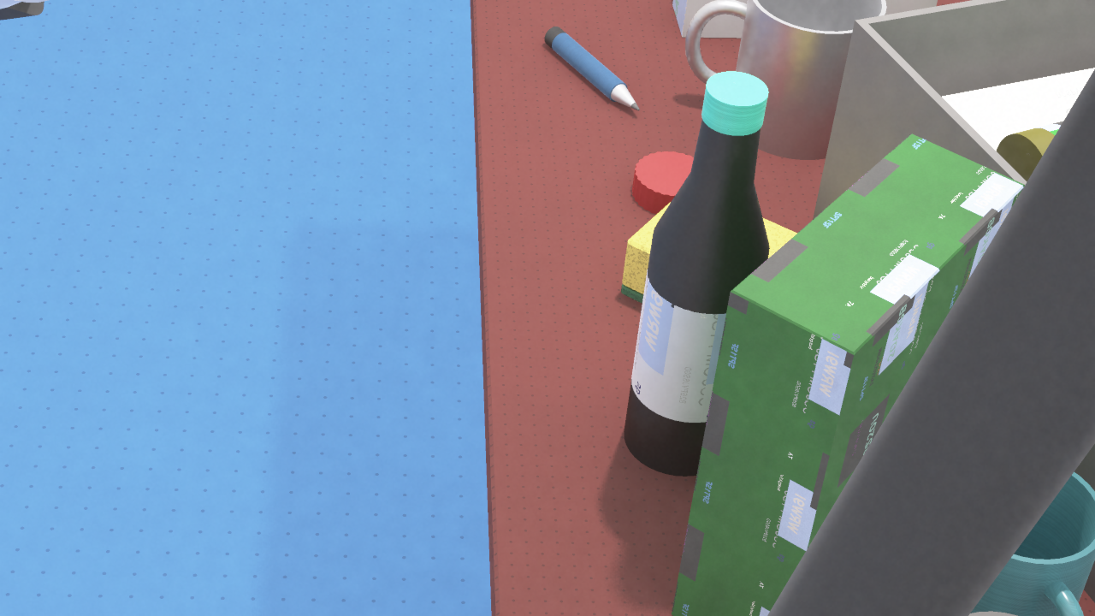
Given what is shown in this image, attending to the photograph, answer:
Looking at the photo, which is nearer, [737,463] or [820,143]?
[737,463]

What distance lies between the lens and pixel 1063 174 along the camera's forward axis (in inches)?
19.48

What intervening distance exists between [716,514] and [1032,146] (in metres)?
0.285

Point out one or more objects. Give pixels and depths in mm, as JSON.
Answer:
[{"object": "marker", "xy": [589, 67], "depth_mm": 1340}, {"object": "mug", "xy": [790, 63], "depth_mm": 1254}]

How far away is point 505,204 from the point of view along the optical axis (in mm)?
1232

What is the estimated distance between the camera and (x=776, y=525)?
2.948ft

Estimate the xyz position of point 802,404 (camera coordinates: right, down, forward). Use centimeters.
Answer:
(11.2, 4.2, 85.0)

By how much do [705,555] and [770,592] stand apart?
3.7cm

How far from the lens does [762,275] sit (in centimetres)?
85.4

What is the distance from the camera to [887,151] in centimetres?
110.6

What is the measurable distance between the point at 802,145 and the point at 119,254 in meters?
1.475

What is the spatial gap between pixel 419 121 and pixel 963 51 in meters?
1.768

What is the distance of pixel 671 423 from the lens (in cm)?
103.3

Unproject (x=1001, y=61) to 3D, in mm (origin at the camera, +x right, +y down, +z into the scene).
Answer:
(274, -149, 1173)

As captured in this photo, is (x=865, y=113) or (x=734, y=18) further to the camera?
(x=734, y=18)

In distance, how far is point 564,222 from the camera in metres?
1.223

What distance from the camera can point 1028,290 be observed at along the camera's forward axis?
0.512m

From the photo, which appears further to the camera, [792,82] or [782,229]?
[792,82]
